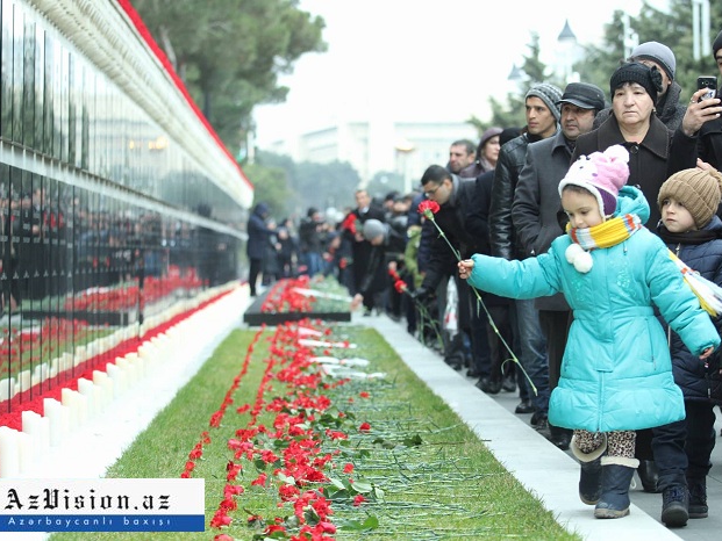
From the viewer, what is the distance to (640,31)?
48296 mm

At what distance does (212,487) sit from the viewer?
8536mm

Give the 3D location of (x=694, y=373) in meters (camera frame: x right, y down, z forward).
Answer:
(1.57, 0.48, 8.25)

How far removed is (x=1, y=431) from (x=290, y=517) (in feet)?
6.73

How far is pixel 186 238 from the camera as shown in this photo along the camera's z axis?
90.4 feet

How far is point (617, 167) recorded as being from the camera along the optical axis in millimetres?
7536

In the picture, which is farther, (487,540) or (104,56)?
(104,56)

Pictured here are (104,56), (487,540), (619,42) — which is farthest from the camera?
(619,42)

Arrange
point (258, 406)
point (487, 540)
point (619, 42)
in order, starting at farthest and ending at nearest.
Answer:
point (619, 42)
point (258, 406)
point (487, 540)

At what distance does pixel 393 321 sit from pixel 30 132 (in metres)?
16.6

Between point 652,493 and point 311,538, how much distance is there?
2.54 meters

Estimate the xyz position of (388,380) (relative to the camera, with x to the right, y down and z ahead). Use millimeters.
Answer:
(241, 949, 15171)

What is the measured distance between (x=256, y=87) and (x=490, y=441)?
58507 mm

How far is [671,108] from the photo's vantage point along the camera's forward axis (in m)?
10.1

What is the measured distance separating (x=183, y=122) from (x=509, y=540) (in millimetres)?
19426

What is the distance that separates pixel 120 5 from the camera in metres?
15.4

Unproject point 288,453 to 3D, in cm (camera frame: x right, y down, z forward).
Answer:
(-37, 95, 914)

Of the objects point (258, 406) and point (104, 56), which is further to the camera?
point (104, 56)

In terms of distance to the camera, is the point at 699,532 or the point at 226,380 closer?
the point at 699,532

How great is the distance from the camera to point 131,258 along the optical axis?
58.7ft

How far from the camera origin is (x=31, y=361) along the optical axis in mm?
11185

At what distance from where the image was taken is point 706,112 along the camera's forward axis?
911cm

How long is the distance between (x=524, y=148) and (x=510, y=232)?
62cm
